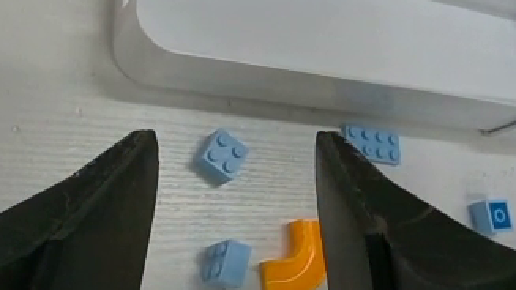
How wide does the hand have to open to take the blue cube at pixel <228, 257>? approx. 0.017 m
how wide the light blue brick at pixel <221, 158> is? approx. 0.017 m
